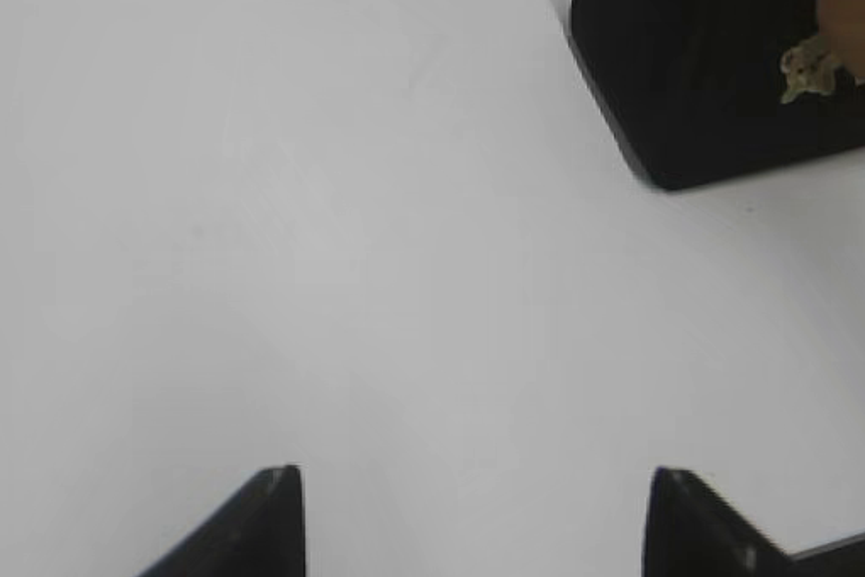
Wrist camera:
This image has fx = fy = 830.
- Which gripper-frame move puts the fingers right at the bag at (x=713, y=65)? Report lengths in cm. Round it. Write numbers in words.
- right ten centimetres / up five centimetres / forward twenty-eight centimetres
